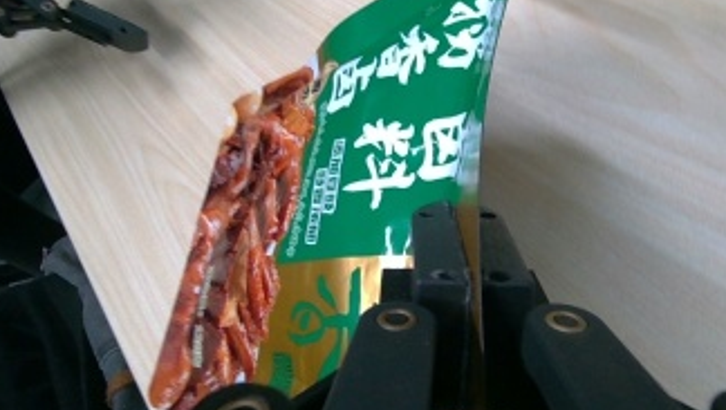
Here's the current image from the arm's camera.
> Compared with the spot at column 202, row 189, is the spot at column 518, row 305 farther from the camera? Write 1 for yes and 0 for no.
0
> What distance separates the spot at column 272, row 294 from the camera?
20.1 cm
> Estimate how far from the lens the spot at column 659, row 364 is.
14.2 cm
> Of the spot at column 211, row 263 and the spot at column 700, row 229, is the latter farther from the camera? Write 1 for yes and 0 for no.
0
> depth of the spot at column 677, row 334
14.2 cm
